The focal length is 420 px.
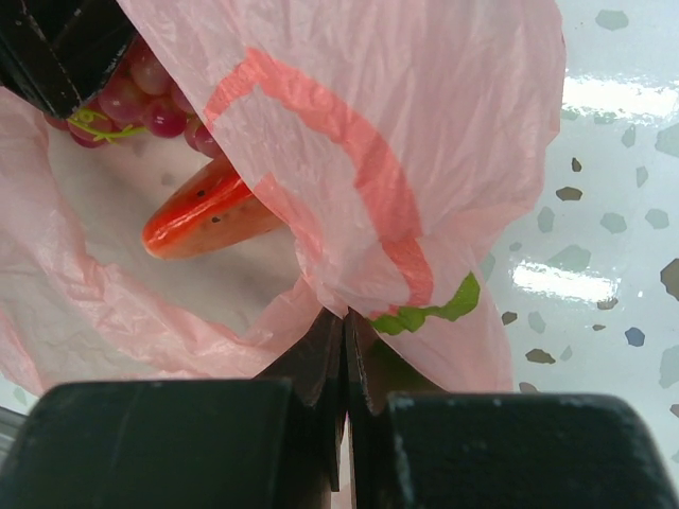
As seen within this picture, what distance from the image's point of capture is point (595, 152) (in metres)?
0.174

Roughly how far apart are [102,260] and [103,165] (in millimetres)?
60

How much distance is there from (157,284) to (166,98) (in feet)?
0.383

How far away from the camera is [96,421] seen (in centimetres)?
3.2

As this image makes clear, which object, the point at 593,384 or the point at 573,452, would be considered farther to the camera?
the point at 593,384

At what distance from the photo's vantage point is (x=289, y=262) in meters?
0.226

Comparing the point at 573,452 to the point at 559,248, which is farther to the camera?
the point at 559,248

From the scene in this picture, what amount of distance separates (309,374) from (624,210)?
0.164 meters

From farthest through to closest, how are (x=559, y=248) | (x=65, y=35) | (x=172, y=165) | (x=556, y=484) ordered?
(x=172, y=165) → (x=559, y=248) → (x=65, y=35) → (x=556, y=484)

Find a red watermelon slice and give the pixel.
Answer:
(207, 221)

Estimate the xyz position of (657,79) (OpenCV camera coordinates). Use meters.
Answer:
(0.122, -0.072, 0.162)

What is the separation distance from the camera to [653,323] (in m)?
0.186

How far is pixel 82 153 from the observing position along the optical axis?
24.3 cm

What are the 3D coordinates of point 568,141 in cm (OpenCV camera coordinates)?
(9.4, -5.1, 17.6)

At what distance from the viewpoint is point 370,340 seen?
10.4cm

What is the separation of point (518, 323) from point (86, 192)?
25.6 centimetres

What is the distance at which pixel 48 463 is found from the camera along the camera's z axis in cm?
3.0

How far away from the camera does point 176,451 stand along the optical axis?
0.030 m
